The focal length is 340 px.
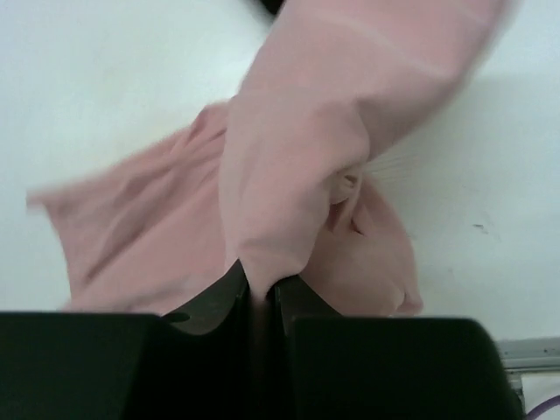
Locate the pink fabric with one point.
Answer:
(293, 166)

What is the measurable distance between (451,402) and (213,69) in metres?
0.401

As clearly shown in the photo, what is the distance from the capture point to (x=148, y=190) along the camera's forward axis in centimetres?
36.2

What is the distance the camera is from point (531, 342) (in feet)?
1.189

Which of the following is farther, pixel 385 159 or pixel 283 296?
pixel 385 159

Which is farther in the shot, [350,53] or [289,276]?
[350,53]

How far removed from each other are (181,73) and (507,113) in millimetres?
345

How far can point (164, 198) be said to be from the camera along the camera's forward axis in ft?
1.175

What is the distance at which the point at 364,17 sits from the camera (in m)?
0.235

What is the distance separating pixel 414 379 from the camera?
3.0cm

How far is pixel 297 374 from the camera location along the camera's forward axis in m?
0.031

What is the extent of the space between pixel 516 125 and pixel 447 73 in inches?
5.88

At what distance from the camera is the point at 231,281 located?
102 mm

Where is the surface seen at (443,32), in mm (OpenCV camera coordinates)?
(111, -125, 232)

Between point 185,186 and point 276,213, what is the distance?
233 millimetres

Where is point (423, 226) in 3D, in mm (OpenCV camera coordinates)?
(151, 12, 362)

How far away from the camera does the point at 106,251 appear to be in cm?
37.9

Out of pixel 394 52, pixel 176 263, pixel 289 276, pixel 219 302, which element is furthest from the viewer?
pixel 176 263
